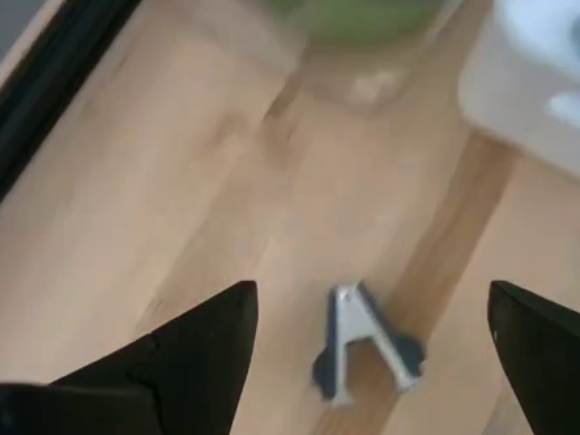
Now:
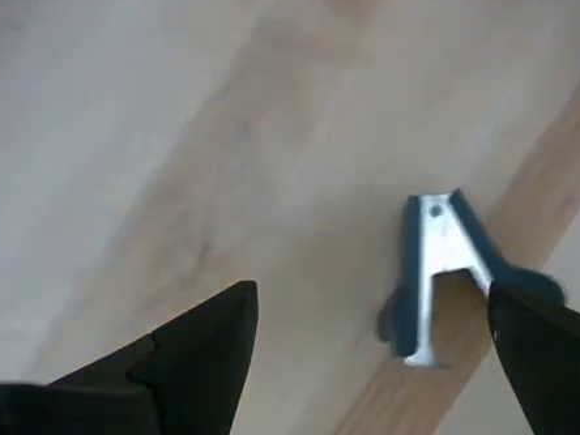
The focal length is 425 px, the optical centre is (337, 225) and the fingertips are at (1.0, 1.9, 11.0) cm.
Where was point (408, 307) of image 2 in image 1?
[328, 364]
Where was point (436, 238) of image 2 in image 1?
[348, 315]
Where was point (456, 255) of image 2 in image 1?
[363, 327]
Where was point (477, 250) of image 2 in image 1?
[378, 322]
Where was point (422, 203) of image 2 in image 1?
[338, 291]
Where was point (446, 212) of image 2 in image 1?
[354, 297]
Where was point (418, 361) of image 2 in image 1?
[339, 401]
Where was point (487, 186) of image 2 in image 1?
[384, 281]
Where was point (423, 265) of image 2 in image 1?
[339, 335]
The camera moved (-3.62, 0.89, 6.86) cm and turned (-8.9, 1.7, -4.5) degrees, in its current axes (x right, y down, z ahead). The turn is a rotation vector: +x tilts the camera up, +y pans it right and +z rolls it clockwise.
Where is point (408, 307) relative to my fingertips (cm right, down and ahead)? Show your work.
Same point in image 1: (328, 364)
Lens distortion: small
Corrected for the turn = (328, 364) rotated by (8.9, -1.7, 4.5) degrees = (308, 293)
Shift in x = 308 - 408 = -100 px
Pixels from centre = 308 - 337 = -29 px
Depth = (focal length * move right - pixels from centre * move ahead) / shift = (425 * (-3.62) - (-29) * 6.86) / (-100) = (-1538.5 - (-198.94)) / (-100) = -1339.56 / (-100) = 13.4 cm
Right of the camera = (x - centre x) * depth / focal length = (408 - 337) * 13.4 / 425 = 2.2 cm
Down from the camera = (y - centre y) * depth / focal length = (307 - 225) * 13.4 / 425 = 2.6 cm
From the fingertips = (right, down, depth) - fingertips = (2.2, 2.6, 13.4) - (1.0, 1.9, 11.0) = (1.2, 0.7, 2.4) cm
Between the fingers? no
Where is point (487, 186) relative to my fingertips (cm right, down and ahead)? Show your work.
Same point in image 1: (384, 281)
Lens distortion: small
Corrected for the turn = (384, 281) rotated by (8.9, -1.7, 4.5) degrees = (369, 218)
Shift in x = 369 - 487 = -118 px
Pixels from centre = 369 - 337 = 32 px
Depth = (focal length * move right - pixels from centre * move ahead) / shift = (425 * (-3.62) - 32 * 6.86) / (-118) = (-1538.5 - 219.52) / (-118) = -1758.02 / (-118) = 14.9 cm
Right of the camera = (x - centre x) * depth / focal length = (487 - 337) * 14.9 / 425 = 5.3 cm
Down from the camera = (y - centre y) * depth / focal length = (186 - 225) * 14.9 / 425 = -1.4 cm
From the fingertips = (right, down, depth) - fingertips = (5.3, -1.4, 14.9) - (1.0, 1.9, 11.0) = (4.3, -3.3, 3.9) cm
Between the fingers? no
